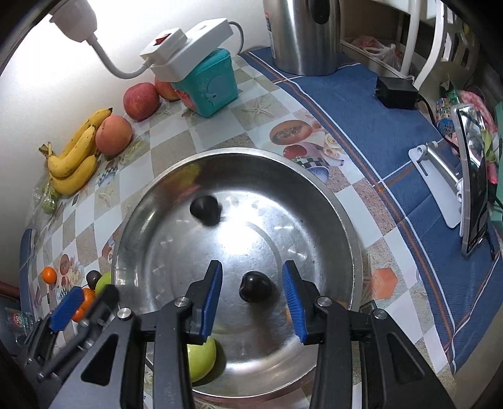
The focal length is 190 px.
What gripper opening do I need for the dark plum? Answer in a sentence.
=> Width-wise, the dark plum comes in at 28 millimeters.
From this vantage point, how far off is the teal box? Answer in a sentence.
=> The camera is separated from the teal box by 211 millimeters.
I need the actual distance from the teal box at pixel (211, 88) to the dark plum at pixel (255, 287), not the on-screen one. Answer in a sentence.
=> Between the teal box and the dark plum, the distance is 240 millimeters.
